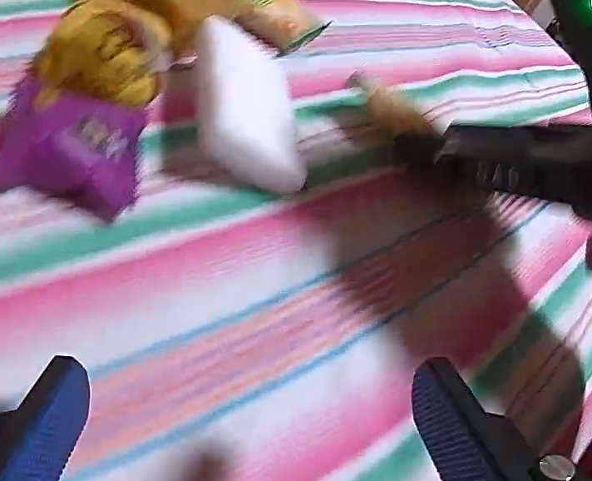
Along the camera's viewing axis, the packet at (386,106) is 31.1 centimeters out.
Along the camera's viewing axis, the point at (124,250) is 19.5 centimeters out.
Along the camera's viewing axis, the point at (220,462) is 16.3 centimeters out.
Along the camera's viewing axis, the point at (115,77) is 20.2 centimeters out.
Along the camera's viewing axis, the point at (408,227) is 26.9 centimeters out.
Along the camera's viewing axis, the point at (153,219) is 21.0 centimeters out.
